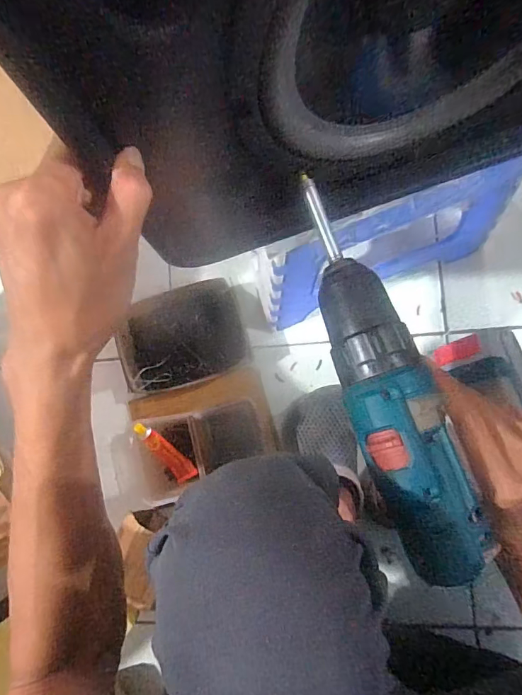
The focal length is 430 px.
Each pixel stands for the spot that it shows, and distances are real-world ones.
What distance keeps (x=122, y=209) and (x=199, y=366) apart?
1.491 feet

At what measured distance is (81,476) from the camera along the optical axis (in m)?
0.253

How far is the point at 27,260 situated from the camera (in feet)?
0.634

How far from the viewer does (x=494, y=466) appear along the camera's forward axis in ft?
0.815

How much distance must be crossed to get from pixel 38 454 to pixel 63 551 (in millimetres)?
69

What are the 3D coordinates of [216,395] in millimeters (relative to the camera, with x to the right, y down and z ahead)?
(-69, 75, 651)

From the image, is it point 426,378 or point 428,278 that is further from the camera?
point 428,278

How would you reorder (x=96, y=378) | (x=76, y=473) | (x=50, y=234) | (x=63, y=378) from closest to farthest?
(x=50, y=234) → (x=63, y=378) → (x=76, y=473) → (x=96, y=378)

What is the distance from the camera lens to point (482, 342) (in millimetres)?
373

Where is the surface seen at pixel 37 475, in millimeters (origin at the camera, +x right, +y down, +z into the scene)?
(-130, 75, 237)

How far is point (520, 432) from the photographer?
0.269m

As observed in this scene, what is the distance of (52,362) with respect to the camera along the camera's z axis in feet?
0.702

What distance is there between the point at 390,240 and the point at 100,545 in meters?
0.571

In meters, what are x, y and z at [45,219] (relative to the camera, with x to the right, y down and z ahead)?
(-0.095, -0.056, 0.186)

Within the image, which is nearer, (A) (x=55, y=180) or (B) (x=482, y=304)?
(A) (x=55, y=180)

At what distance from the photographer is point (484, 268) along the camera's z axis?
25.67 inches

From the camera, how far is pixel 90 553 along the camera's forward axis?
270mm

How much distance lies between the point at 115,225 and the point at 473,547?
0.794ft

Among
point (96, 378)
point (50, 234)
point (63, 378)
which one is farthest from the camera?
point (96, 378)

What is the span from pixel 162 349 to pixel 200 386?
0.080 m

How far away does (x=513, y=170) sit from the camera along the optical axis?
1.531 feet

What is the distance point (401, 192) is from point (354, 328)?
0.160m

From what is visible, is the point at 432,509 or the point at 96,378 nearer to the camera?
the point at 432,509
